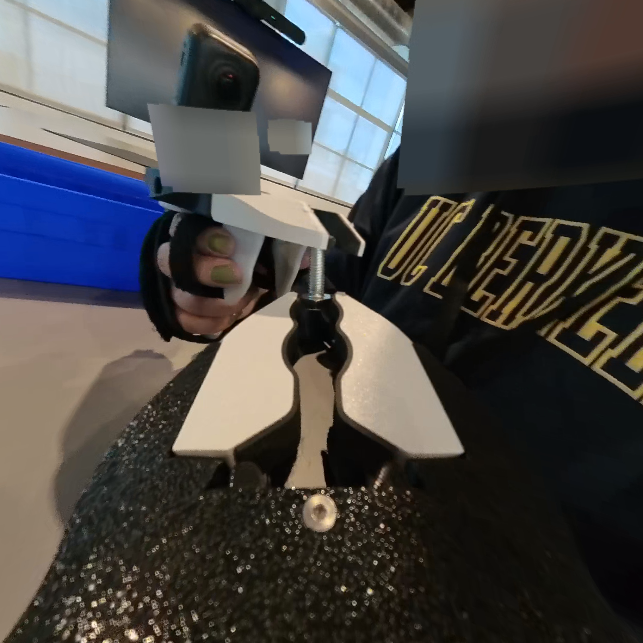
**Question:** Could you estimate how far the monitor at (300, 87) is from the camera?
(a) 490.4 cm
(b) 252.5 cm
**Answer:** b

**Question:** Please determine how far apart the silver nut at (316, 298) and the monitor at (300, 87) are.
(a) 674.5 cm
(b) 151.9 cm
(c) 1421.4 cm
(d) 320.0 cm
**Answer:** d

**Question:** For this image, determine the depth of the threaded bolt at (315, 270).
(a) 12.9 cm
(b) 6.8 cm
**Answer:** a

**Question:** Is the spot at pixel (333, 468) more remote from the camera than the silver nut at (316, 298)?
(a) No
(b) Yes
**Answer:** b

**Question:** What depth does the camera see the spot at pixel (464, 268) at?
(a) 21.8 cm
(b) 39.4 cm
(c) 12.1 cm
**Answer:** a

